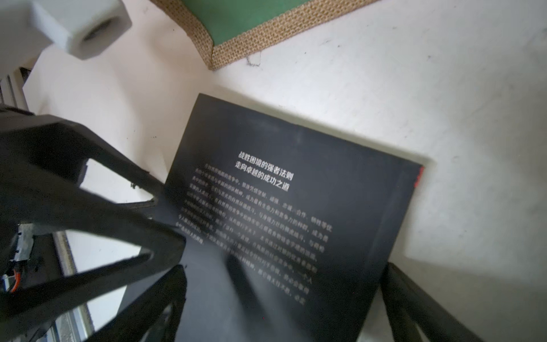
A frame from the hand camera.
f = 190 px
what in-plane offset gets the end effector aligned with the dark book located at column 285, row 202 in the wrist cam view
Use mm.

right: 4 mm and up: 23 mm

